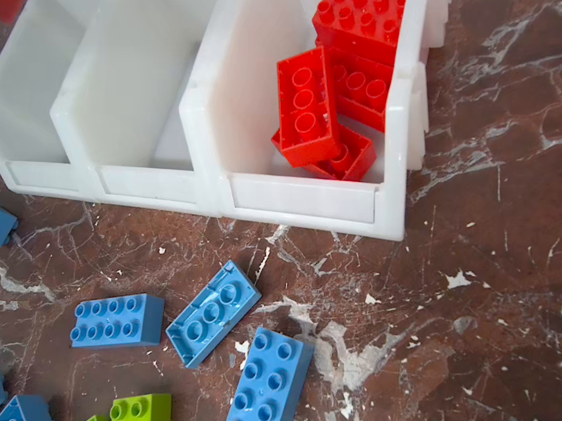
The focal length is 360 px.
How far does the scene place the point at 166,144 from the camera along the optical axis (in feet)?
1.110

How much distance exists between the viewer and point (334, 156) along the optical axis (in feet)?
0.730

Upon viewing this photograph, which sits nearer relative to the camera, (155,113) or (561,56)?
(561,56)

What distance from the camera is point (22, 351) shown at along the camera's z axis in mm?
321

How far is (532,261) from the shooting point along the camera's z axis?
0.600 feet

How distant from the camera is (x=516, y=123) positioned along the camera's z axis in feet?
0.709

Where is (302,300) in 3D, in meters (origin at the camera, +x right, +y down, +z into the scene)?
(0.014, 0.055, 0.230)

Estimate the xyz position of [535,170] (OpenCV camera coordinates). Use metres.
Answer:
(0.146, -0.021, 0.201)

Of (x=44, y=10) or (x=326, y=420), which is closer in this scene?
(x=326, y=420)

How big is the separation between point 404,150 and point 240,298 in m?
0.137

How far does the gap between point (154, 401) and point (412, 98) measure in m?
0.223

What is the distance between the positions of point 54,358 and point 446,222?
1.032 feet

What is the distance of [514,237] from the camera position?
192 mm

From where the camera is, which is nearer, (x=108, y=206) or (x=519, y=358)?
(x=519, y=358)

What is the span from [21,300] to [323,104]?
0.319 m

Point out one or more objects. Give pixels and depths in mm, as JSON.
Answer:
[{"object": "legos", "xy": [265, 395], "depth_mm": 197}]

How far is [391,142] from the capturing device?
0.562 feet

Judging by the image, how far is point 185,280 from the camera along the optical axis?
277 millimetres
